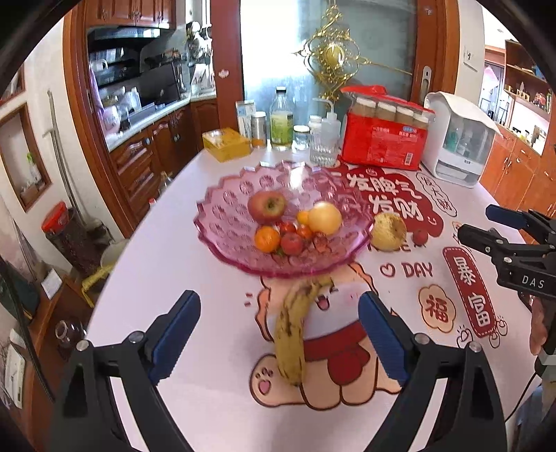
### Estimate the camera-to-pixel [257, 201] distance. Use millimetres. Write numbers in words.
Three hundred forty-three millimetres

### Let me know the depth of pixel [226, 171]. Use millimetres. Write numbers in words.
Five hundred thirty-five millimetres

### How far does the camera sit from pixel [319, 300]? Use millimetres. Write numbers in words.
Two hundred eighty-one millimetres

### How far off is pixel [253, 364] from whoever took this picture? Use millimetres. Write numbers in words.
Two hundred nineteen millimetres

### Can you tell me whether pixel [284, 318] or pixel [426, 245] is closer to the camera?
Pixel [284, 318]

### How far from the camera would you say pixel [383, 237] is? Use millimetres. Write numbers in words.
Three hundred twelve millimetres

